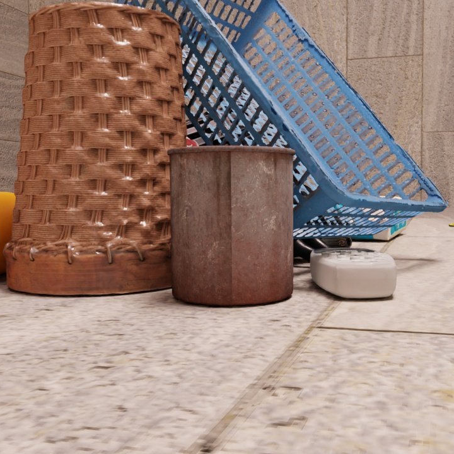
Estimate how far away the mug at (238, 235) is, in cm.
42.7
